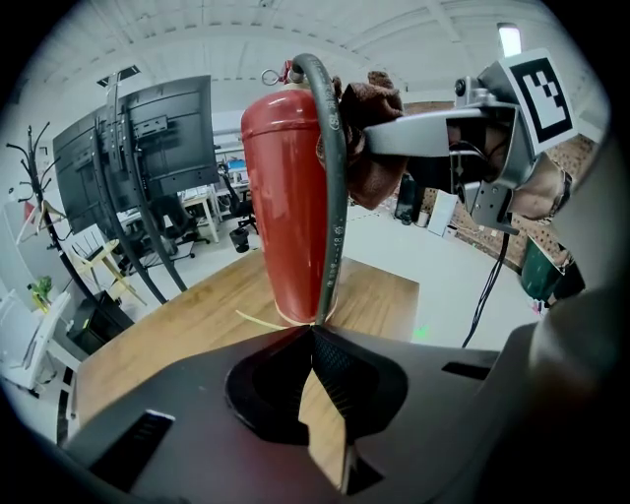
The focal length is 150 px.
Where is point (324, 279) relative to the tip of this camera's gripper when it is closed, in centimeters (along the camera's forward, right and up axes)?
(3.5, 0.6, 2.2)

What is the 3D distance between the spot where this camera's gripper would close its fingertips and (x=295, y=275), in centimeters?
8.7

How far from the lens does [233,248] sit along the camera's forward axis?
6.348 ft

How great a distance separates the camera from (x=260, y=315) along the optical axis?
34.1 cm

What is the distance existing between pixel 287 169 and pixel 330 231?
2.69 inches

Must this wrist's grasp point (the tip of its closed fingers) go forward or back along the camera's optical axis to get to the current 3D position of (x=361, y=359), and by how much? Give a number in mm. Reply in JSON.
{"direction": "back", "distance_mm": 53}

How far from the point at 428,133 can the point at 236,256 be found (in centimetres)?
200.7

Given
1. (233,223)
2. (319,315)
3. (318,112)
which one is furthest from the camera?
(233,223)

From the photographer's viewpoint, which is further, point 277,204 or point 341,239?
point 277,204

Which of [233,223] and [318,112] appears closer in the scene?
[318,112]

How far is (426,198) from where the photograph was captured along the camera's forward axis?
253.6 centimetres

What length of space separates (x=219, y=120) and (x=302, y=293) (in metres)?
4.129

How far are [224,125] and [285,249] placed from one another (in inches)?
159.10

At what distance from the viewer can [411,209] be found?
2618 millimetres

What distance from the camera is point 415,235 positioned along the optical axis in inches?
91.13

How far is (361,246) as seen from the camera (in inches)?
80.36

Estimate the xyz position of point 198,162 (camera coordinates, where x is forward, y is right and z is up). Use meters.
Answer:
(0.665, -0.642, 0.484)

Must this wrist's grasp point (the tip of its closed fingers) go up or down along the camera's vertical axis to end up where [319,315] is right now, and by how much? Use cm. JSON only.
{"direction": "down", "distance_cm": 3.9}

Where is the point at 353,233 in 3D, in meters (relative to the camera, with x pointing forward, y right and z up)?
(2.344, 0.697, 0.219)

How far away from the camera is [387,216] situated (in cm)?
305.7

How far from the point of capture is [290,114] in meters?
0.099

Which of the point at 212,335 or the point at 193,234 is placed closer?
the point at 212,335

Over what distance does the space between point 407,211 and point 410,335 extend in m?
3.153

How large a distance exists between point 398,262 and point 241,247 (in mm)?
2019

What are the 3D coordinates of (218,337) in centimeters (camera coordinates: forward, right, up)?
(28.1, -21.4, -20.8)

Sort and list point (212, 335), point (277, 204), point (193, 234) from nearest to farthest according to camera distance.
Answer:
point (277, 204) → point (212, 335) → point (193, 234)

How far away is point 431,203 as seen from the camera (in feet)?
8.111
